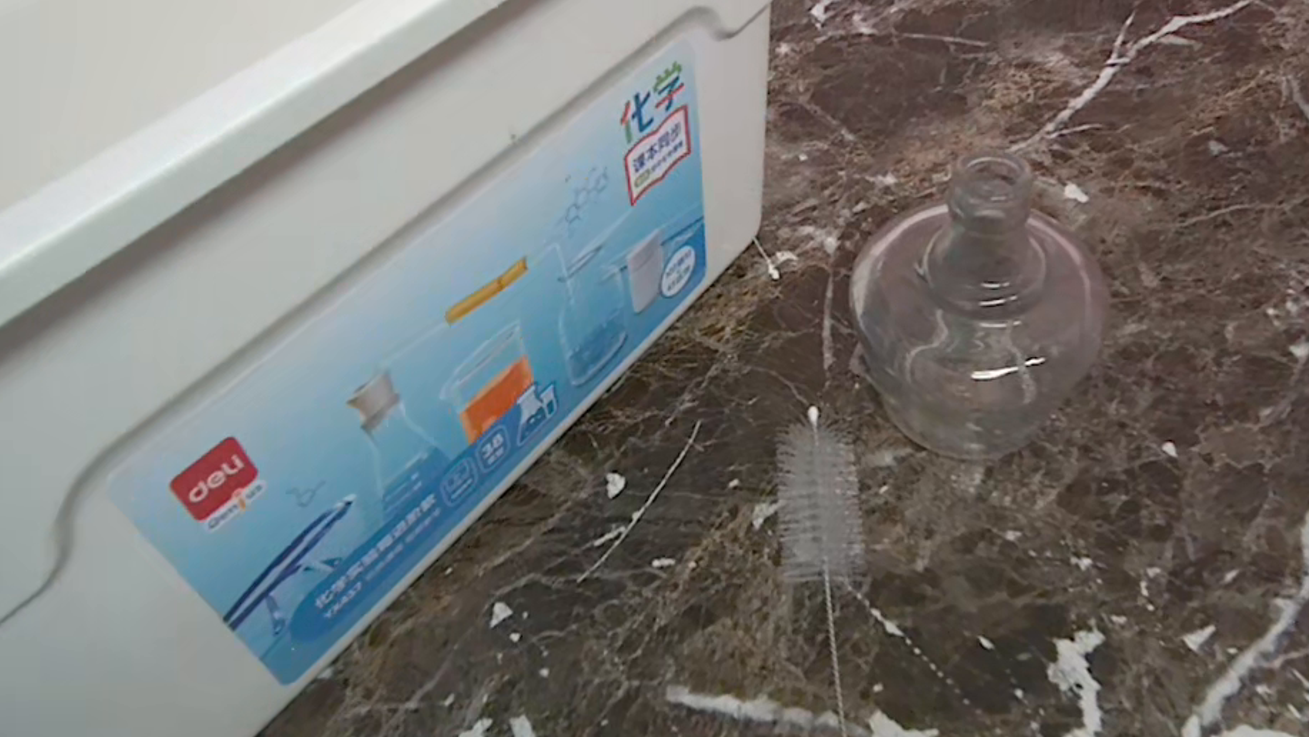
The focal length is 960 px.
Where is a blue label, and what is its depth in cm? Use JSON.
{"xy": [300, 493], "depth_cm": 23.3}
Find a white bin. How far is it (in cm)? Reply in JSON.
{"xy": [52, 202], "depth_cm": 15.4}
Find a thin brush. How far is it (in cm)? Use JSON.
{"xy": [822, 523], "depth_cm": 28.7}
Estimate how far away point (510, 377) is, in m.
0.281
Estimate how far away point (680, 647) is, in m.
0.280
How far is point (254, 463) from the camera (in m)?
0.218
